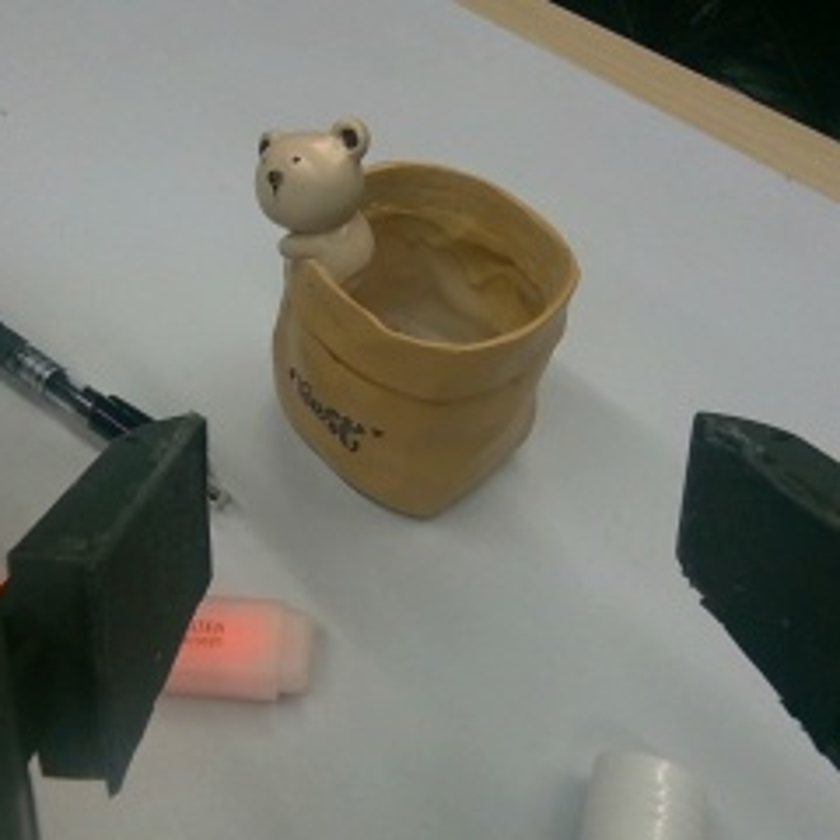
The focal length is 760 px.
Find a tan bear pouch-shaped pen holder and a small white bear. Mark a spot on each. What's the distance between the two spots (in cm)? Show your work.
Tan bear pouch-shaped pen holder: at (418, 344), depth ≈ 17.7 cm
Small white bear: at (309, 176), depth ≈ 17.8 cm
Gap across the image ≈ 4.7 cm
Depth gap = 17.8 - 17.7 = 0.1 cm
Straight-line distance = sqrt(gap across the image^2 + depth gap^2) = sqrt(4.7^2 + 0.1^2) = 4.7 cm
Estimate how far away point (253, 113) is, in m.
0.382
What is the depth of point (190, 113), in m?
0.378
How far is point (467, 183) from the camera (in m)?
0.218
